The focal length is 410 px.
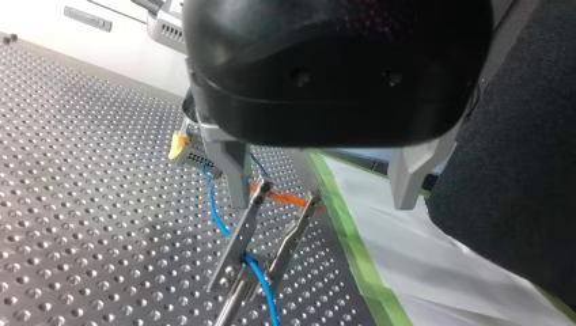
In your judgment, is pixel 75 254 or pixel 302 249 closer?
pixel 75 254

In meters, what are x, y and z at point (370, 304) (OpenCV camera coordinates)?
(0.082, 0.136, 0.436)

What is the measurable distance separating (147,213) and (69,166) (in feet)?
0.327

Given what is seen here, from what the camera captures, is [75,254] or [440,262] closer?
[75,254]

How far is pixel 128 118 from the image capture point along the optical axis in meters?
0.593

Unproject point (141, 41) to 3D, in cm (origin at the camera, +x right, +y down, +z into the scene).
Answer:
(-41.2, -36.7, 113.2)

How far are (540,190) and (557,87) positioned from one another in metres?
0.180

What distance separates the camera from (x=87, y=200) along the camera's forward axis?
0.389m

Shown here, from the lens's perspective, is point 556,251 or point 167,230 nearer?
point 167,230

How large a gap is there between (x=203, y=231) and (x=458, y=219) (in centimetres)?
58.3

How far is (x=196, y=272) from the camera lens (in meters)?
0.364

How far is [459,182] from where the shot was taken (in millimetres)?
830

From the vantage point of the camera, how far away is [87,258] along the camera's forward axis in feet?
1.065

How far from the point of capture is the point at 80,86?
2.046 feet

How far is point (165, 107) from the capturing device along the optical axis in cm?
69.8

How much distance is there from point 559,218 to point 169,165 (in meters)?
0.644

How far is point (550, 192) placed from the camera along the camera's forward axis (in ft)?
2.337

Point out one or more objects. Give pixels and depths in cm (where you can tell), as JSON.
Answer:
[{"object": "forked metal clip", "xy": [243, 238], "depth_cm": 18.8}, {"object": "blue cable", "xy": [212, 197]}]
